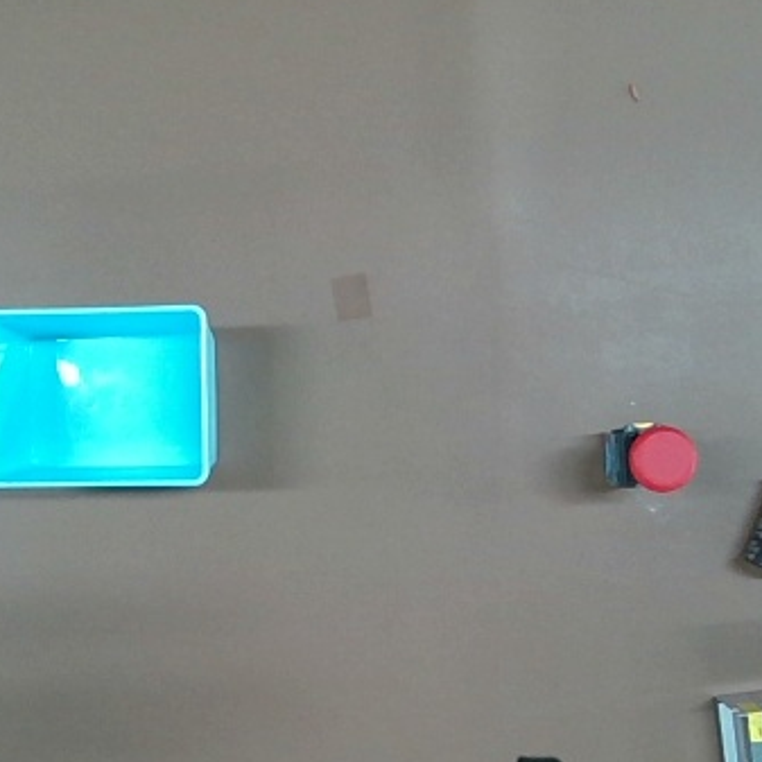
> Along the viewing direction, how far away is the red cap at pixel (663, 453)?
approx. 50.5 cm
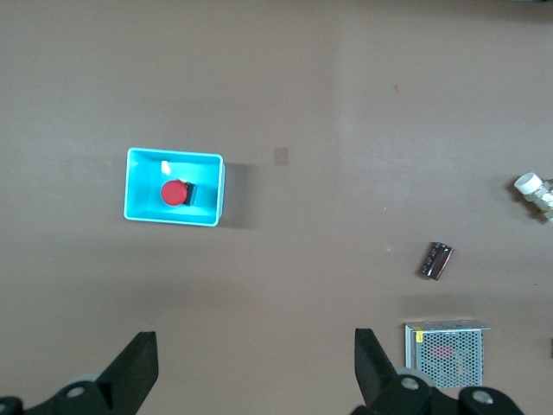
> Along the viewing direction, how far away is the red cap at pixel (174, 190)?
approx. 49.7 cm
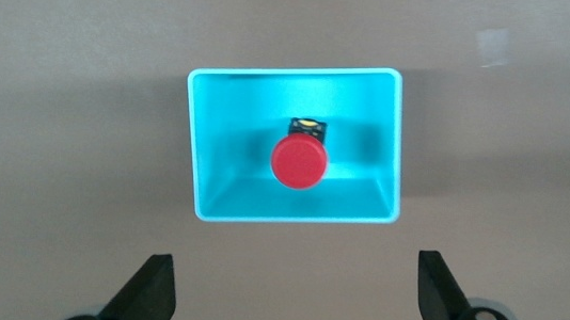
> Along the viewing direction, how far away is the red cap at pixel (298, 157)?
approx. 27.5 cm
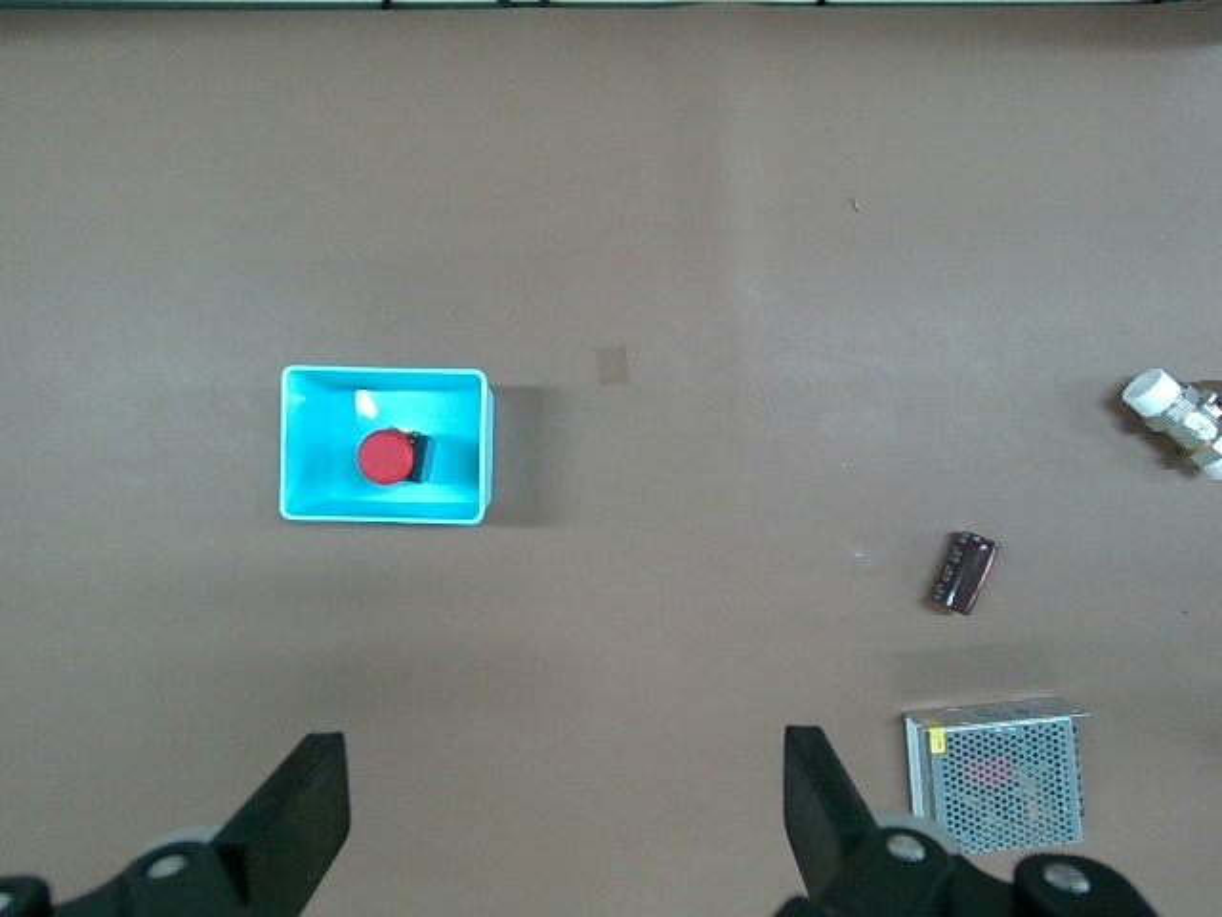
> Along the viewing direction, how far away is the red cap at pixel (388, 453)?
approx. 50.9 cm
